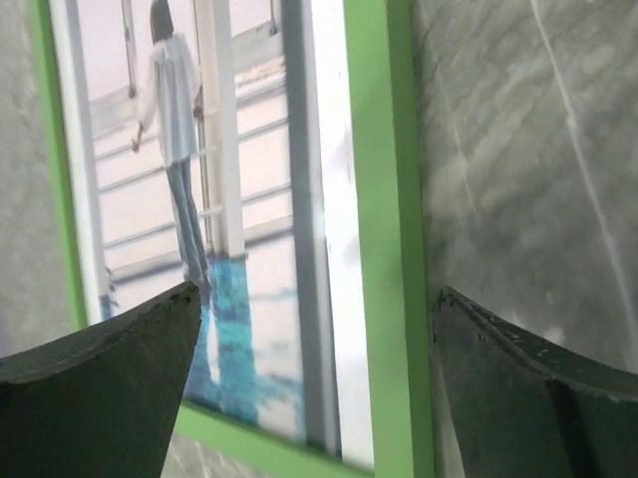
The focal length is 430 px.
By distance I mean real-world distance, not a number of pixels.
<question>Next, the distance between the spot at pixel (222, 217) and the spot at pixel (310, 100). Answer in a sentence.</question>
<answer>As the crow flies, the spot at pixel (222, 217) to the spot at pixel (310, 100) is 3.5 inches.</answer>
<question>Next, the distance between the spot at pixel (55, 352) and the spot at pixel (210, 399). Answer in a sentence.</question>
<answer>As the crow flies, the spot at pixel (55, 352) to the spot at pixel (210, 399) is 8.2 inches.</answer>
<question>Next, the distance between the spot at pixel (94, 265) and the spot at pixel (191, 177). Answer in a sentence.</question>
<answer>As the crow flies, the spot at pixel (94, 265) to the spot at pixel (191, 177) is 6.4 inches.</answer>
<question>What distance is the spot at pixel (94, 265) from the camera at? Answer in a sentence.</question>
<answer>By my estimate, the spot at pixel (94, 265) is 14.4 inches from the camera.</answer>
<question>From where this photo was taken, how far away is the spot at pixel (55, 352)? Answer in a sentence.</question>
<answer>The camera is separated from the spot at pixel (55, 352) by 3.4 inches.</answer>
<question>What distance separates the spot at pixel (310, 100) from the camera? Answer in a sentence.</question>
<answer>The spot at pixel (310, 100) is at a depth of 7.9 inches.</answer>
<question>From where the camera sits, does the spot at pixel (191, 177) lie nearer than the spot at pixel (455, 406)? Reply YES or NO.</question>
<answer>NO</answer>
